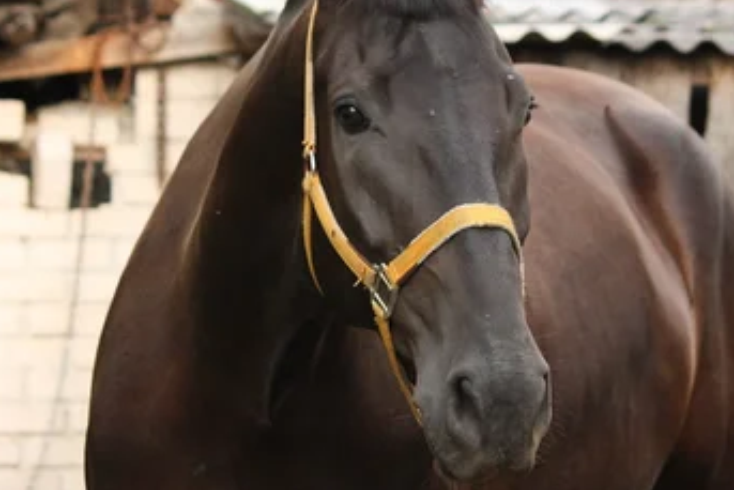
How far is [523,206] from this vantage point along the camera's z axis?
252 cm

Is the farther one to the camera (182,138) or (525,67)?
(182,138)

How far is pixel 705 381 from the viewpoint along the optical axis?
13.9 ft

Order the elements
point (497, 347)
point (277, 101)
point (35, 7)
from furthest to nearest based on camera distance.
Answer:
point (35, 7)
point (277, 101)
point (497, 347)

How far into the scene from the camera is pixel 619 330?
3.76 meters

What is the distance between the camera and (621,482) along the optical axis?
3.74 meters

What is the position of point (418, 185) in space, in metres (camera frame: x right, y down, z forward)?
(0.07, -0.08, 2.36)

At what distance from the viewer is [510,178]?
2466mm

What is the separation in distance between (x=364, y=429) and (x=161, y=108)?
3.71m

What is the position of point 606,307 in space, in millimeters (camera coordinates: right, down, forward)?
(534, 138, 3741)

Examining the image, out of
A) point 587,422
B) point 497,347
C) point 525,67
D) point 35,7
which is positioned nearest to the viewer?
point 497,347

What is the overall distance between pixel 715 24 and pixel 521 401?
12.4 feet

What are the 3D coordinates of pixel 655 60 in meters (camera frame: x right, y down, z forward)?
(0.98, -0.62, 5.66)

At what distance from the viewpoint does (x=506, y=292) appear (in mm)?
2299

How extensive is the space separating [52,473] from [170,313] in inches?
138

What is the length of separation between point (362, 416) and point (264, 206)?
402 millimetres

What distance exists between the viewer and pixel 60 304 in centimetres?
638

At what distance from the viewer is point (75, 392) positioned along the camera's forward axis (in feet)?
20.9

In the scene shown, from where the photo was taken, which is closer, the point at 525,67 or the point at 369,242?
the point at 369,242

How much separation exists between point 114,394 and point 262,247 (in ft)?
1.53

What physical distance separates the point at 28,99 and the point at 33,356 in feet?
3.31

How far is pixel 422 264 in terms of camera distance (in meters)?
2.33

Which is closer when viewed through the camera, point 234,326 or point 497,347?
point 497,347
